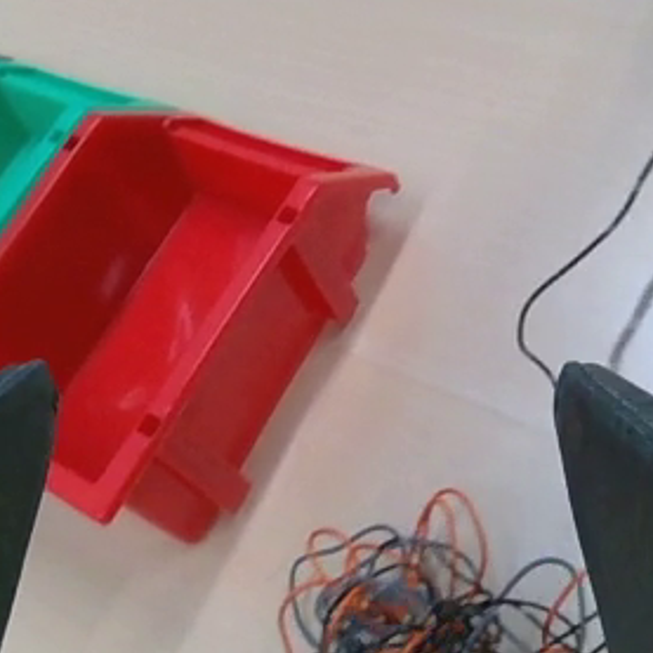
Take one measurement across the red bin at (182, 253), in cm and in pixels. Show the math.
True size ≈ 12.9 cm
Edge pixels: (20, 211), (292, 376)
Apparent size = √((292 - 20)² + (376 - 211)²) = 318 px
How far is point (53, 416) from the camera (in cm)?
15.1
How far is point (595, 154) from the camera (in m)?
0.401
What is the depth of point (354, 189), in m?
0.367
